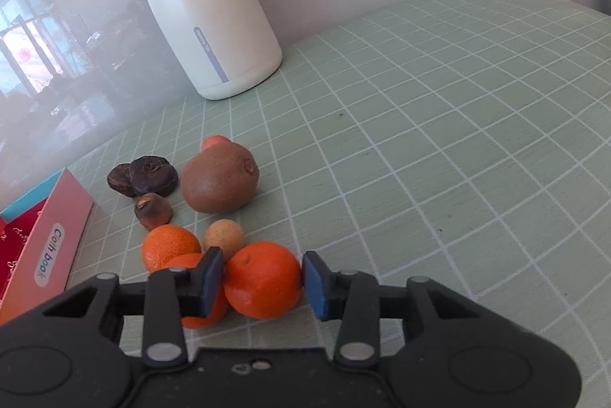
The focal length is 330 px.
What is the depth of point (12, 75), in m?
0.459
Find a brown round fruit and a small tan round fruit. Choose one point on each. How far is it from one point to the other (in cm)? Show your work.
Brown round fruit: pixel (219, 180), depth ≈ 21.6 cm
Small tan round fruit: pixel (224, 234), depth ≈ 19.5 cm
Offset in the image plane ≈ 3.3 cm
Depth offset = 21.6 - 19.5 = 2.1 cm
Distance = √(offset in the image plane² + depth offset²) = √(3.3² + 2.1²) = 3.9 cm
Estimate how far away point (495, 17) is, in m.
0.286
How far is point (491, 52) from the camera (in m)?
0.243
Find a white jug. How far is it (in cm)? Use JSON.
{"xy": [204, 5], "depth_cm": 33.4}
